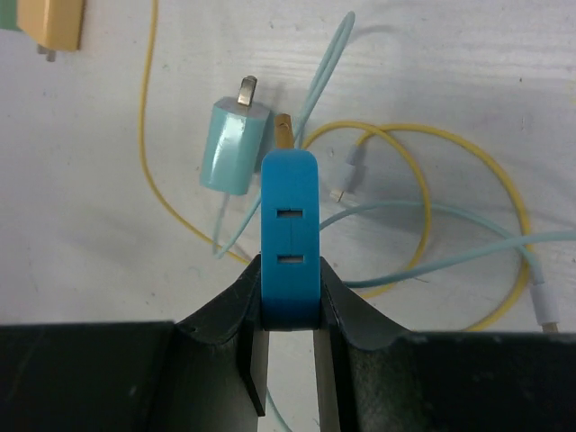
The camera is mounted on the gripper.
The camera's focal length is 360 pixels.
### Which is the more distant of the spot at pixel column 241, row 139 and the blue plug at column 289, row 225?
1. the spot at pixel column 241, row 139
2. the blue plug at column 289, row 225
1

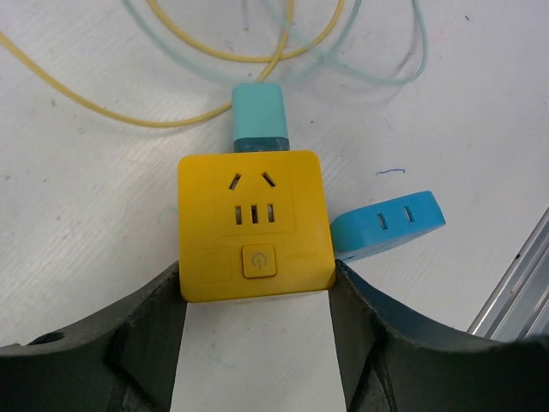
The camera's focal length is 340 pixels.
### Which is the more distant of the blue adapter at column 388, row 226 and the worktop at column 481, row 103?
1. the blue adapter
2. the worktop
2

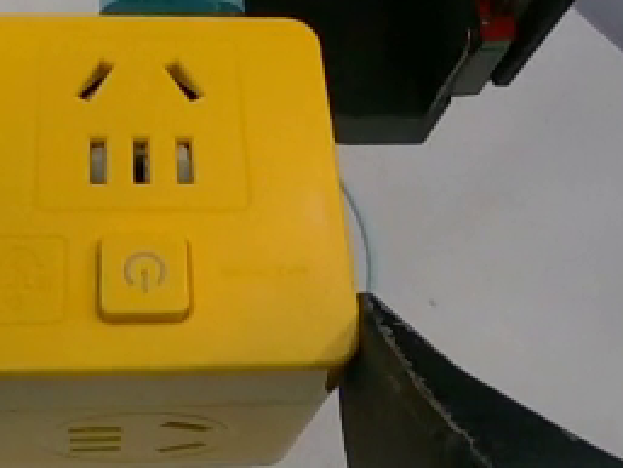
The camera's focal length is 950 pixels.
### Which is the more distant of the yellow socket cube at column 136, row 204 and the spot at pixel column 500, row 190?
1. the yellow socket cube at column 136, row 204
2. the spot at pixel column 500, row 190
2

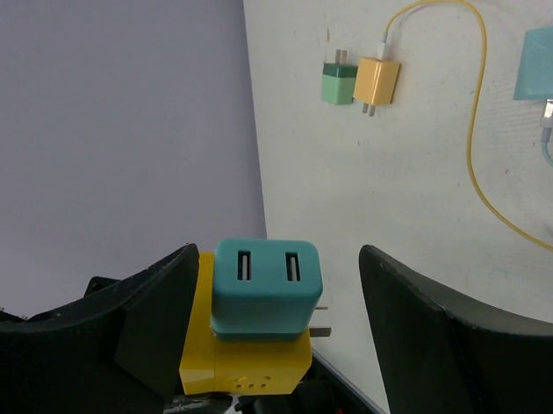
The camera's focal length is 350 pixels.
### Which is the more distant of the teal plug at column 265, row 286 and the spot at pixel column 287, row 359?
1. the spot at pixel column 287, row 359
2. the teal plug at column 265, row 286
1

